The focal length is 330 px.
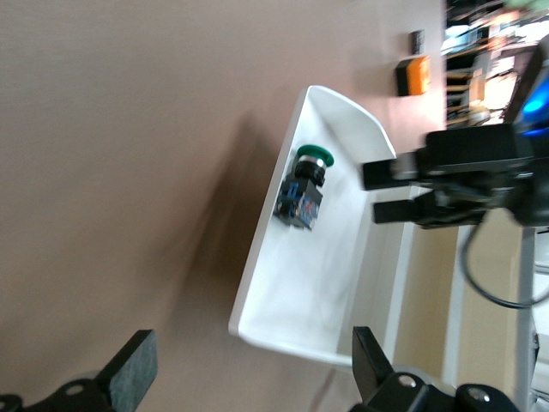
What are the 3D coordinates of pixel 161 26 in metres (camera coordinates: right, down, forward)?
(-0.100, -0.159, 0.286)

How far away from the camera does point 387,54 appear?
787 millimetres

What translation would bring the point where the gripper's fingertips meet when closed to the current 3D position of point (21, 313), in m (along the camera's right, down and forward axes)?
(-0.157, 0.006, 0.052)

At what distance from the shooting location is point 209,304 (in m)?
0.359

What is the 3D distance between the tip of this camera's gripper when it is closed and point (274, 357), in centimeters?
34.2

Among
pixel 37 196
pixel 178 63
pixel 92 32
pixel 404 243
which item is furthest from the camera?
pixel 404 243

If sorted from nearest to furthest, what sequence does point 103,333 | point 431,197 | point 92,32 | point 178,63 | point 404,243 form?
point 92,32 → point 103,333 → point 178,63 → point 431,197 → point 404,243

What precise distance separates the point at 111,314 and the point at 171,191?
0.378 feet

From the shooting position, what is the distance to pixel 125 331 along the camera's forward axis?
0.279 m

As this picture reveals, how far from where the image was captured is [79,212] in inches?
9.51

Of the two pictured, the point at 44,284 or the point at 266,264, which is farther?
the point at 266,264

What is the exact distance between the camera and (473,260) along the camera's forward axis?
398 millimetres

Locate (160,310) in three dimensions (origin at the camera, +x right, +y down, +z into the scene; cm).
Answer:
(-10.8, 9.3, 30.7)

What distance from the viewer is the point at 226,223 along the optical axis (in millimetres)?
370

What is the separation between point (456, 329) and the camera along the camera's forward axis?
37.5cm

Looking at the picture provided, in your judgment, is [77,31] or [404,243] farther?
[404,243]

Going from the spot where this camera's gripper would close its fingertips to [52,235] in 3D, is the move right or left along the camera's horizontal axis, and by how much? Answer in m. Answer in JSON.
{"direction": "left", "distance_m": 0.145}

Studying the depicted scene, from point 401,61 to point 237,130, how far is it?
2.251ft

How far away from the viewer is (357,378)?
0.465ft

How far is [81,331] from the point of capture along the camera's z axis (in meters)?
0.249

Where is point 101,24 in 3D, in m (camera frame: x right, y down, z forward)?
(-0.130, -0.137, 0.244)

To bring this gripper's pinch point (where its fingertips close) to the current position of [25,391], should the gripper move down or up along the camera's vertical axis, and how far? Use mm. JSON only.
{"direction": "down", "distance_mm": 60}

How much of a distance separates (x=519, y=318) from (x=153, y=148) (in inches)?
15.90

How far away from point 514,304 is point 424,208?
0.466 feet

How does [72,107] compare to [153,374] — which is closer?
[153,374]

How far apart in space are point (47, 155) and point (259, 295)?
0.211 meters

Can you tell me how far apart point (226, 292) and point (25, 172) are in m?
0.230
